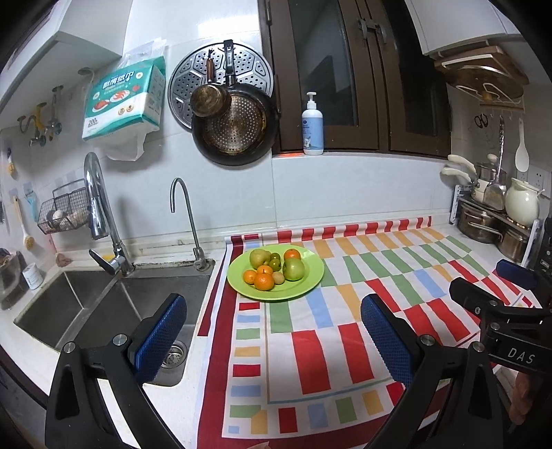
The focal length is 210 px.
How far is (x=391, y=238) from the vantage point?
0.60m

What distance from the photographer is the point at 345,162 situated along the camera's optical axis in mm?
568

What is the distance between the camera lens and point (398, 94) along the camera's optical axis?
532 mm

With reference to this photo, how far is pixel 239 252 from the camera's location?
0.60 meters

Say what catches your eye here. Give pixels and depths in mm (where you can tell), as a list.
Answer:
- white jug (521,206)
- pear (260,256): 486 mm
- green plate (310,276): 450 mm
- green apple (294,268): 436 mm
- striped cloth (310,345): 298 mm
- steel sink (103,304): 420 mm

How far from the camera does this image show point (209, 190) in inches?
22.76

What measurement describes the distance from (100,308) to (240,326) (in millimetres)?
412

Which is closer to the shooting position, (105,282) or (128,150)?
(128,150)

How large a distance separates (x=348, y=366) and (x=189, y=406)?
0.762 feet

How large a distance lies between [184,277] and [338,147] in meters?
0.60

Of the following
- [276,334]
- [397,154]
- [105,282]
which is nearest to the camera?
[276,334]

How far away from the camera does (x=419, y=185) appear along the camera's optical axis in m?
0.61

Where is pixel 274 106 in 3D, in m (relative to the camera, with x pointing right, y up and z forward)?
(0.003, 0.337, 0.486)

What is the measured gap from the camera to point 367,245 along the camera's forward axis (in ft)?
1.88

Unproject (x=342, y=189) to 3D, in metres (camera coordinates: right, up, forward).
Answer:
(0.206, 0.134, 0.602)

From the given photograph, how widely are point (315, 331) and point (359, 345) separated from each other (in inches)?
3.09

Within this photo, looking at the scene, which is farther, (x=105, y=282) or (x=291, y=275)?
(x=105, y=282)

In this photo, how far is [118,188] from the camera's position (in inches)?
21.41
